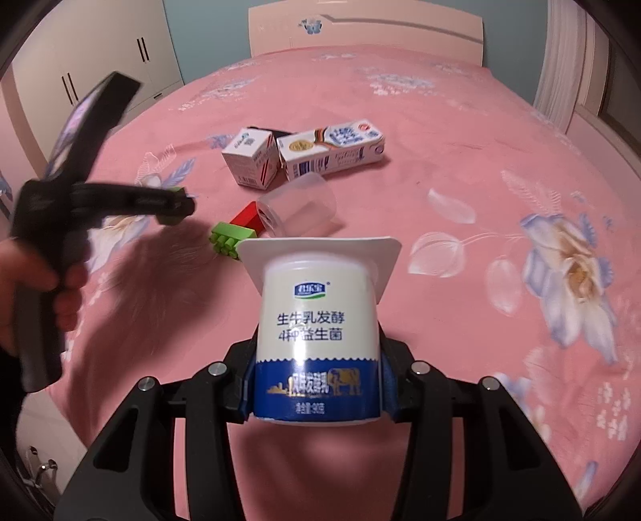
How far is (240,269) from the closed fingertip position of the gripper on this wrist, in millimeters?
99

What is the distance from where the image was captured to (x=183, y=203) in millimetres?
202

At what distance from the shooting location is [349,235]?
8.37 inches

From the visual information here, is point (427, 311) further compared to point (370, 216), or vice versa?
point (370, 216)

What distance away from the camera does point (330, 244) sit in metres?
0.091

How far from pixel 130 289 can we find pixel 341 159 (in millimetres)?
258

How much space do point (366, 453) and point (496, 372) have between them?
0.095 metres

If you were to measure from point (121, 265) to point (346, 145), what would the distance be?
0.276 m

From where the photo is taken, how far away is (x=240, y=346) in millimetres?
92

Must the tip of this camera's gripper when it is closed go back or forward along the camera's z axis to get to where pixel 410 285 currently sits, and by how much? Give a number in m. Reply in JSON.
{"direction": "forward", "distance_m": 0.044}

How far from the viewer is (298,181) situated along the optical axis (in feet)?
0.670

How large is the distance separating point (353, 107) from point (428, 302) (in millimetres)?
415

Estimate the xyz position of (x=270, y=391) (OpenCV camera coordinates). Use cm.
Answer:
(-1.6, 4.3, 7.3)

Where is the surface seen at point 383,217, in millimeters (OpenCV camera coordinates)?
(61, -42, 222)

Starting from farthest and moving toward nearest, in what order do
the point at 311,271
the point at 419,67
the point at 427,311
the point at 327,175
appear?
the point at 419,67, the point at 327,175, the point at 427,311, the point at 311,271

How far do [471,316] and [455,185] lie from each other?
165mm

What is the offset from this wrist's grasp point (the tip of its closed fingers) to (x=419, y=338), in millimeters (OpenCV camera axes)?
(65, 12, 15)

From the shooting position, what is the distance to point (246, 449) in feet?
0.336

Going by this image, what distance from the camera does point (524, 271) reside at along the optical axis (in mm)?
164

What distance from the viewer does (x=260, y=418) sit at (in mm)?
71

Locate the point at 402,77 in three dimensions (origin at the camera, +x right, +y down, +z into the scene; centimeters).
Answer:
(27.7, -60.6, 60.0)

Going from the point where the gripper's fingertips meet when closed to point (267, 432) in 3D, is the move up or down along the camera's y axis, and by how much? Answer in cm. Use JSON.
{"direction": "down", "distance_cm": 5.7}

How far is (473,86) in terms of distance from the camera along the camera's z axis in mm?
611

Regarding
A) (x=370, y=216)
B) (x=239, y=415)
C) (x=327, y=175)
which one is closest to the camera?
(x=239, y=415)

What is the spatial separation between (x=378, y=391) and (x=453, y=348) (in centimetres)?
8.8

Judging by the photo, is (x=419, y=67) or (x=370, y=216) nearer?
(x=370, y=216)

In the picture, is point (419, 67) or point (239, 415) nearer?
point (239, 415)
